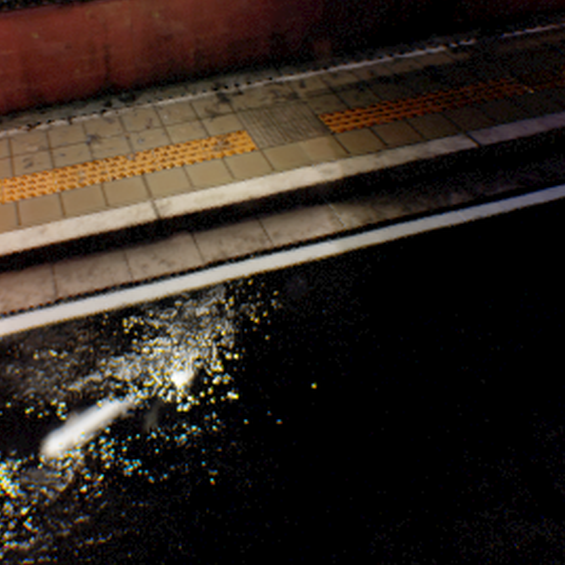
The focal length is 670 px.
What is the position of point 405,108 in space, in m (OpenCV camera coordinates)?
(1.10, -1.62, 6.24)

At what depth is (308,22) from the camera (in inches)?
260

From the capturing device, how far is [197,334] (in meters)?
4.57

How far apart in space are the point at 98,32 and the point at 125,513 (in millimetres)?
4140

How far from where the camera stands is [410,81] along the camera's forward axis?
663cm

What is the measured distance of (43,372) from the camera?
429cm

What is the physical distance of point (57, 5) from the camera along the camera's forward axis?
5.55m

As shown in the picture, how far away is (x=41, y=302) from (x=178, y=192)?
4.49ft

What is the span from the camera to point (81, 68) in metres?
5.96

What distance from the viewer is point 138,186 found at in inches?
210

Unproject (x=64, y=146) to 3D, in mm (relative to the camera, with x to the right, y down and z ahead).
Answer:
(-1958, -1213, 5706)

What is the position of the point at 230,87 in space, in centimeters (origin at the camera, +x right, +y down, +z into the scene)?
(-52, -196, 651)

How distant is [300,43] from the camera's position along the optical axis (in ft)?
22.1

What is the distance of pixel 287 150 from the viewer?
18.8ft

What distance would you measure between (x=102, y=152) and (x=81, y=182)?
1.47 feet
